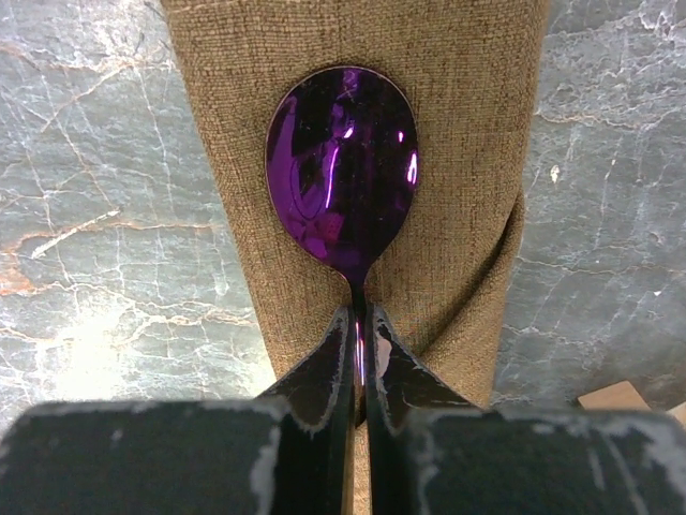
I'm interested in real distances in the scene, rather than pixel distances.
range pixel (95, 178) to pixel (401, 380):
10.9 centimetres.
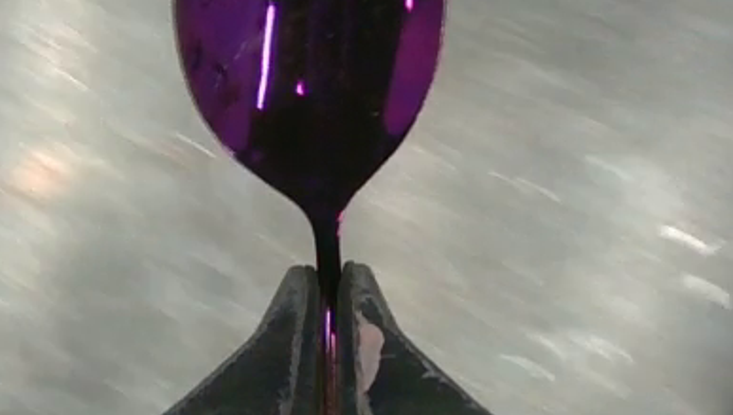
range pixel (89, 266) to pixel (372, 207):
9.7 centimetres.
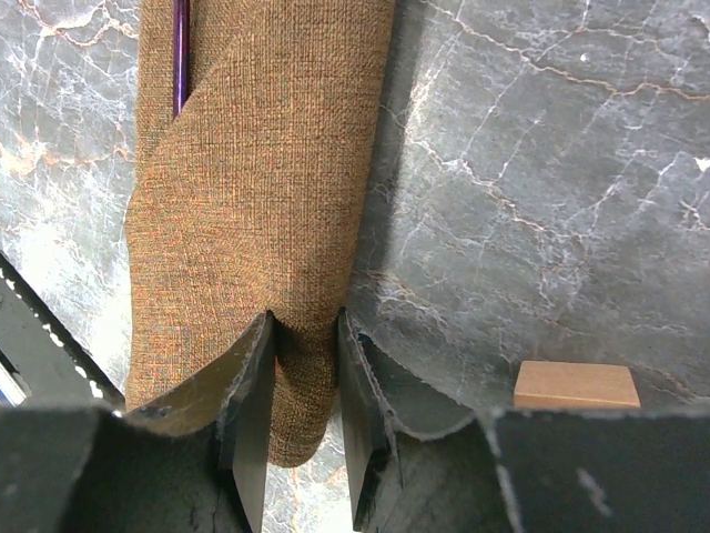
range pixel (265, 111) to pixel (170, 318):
7.4 centimetres.
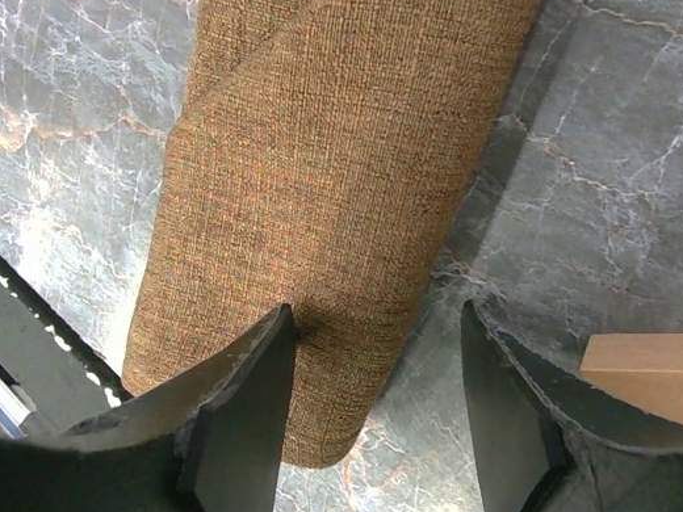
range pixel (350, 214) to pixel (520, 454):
7.7 centimetres.
